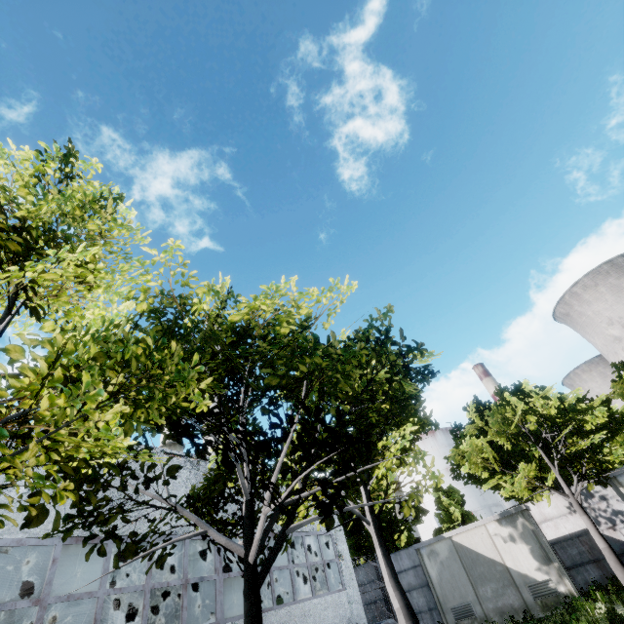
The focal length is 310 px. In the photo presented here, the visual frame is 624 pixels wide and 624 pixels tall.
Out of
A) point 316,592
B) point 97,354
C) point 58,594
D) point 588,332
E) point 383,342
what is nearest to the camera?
point 97,354

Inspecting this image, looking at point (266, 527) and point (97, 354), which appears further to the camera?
point (266, 527)

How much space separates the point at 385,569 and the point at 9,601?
24361 mm

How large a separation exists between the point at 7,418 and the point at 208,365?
2.44m

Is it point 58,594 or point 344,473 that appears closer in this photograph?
point 344,473

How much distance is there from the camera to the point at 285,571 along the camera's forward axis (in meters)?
18.6

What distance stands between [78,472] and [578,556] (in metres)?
21.2

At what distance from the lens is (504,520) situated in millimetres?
14016

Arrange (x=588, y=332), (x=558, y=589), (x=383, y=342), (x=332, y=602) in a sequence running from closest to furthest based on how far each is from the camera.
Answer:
1. (x=383, y=342)
2. (x=558, y=589)
3. (x=332, y=602)
4. (x=588, y=332)

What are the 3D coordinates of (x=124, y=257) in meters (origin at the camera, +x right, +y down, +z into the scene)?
(-3.72, -1.07, 6.19)

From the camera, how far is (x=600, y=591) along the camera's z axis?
464 inches

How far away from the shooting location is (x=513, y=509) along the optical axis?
45.8 feet

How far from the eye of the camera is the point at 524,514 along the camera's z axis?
45.0ft

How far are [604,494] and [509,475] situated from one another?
231 inches

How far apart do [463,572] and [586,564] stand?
5970 millimetres

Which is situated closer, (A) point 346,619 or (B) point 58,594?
(A) point 346,619

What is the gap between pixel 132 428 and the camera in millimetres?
3641

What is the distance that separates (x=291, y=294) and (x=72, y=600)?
9642mm

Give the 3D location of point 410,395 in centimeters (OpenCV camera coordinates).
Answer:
(190, 160, 600)

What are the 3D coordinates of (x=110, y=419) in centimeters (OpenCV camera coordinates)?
(-236, 126, 365)

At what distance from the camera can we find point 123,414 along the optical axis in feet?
12.0

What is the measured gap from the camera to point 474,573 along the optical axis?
13.8m

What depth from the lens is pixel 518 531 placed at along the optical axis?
44.5 feet
